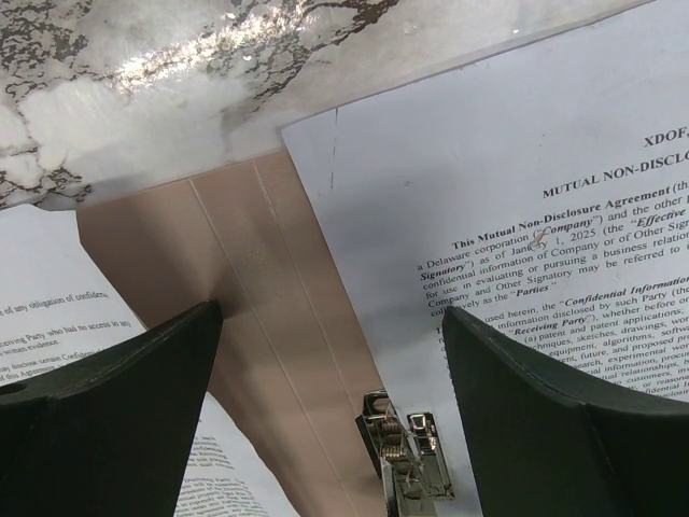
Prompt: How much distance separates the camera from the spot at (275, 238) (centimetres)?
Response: I'd estimate 13.6 centimeters.

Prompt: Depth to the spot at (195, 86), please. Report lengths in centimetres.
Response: It's about 11.3 centimeters away.

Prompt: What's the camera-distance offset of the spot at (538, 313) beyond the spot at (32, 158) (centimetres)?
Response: By about 2.4 centimeters.

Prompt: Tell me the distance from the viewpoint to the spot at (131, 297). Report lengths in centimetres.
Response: 15.1 centimeters or so.

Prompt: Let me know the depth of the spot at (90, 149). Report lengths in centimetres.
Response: That's 12.3 centimeters.

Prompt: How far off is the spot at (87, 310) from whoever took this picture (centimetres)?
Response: Looks like 15.4 centimeters.

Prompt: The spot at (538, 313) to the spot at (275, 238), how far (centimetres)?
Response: I get 9.6 centimeters.

